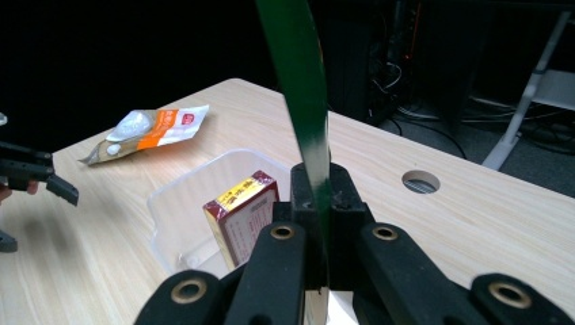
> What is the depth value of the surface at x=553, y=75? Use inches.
50.3 in
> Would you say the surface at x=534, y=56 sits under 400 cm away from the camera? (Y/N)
Y
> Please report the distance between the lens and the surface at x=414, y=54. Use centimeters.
168.0 cm
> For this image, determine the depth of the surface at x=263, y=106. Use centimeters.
63.1 cm
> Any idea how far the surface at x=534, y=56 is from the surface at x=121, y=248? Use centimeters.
212.0 cm
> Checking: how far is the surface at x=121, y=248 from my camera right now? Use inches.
14.4 in
